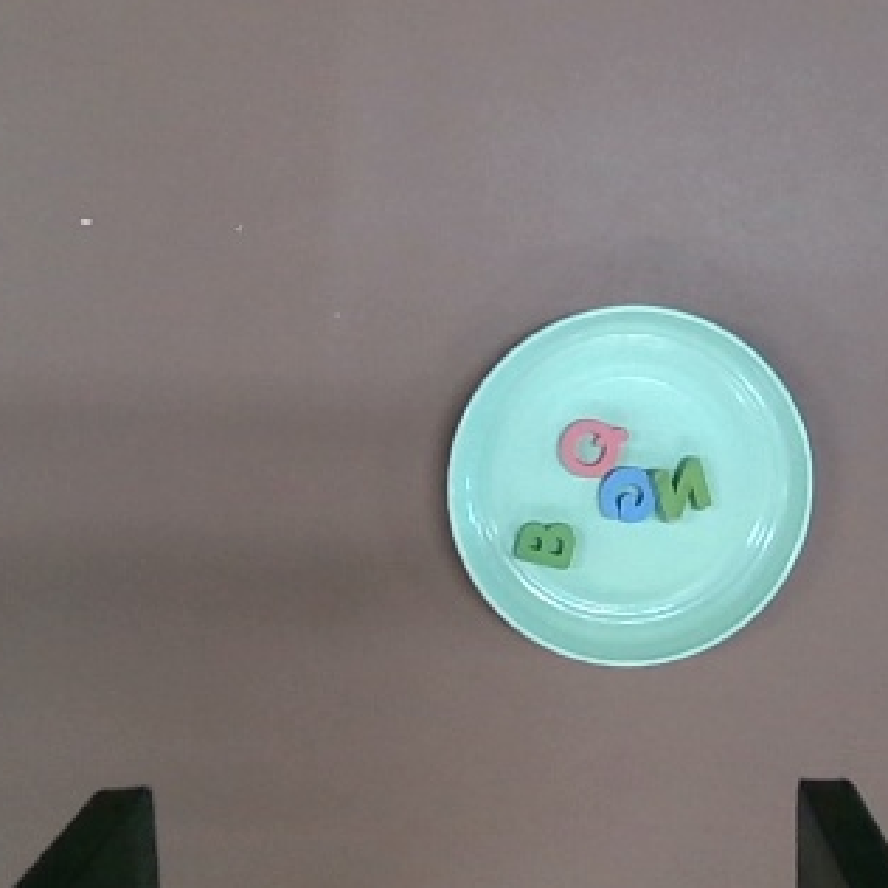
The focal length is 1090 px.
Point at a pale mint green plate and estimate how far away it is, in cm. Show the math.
Location: (628, 605)
Opposite edges: (448, 486), (810, 486)
Span in the image = 810 − 448 = 362 px
Physical span ≈ 19.7 cm
Depth = focal length × physical span ÷ span in the image = 1090 × 19.7 ÷ 362 = 59.3 cm
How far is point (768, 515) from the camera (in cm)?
60.9
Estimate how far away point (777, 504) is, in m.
0.61
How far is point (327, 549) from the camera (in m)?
0.61
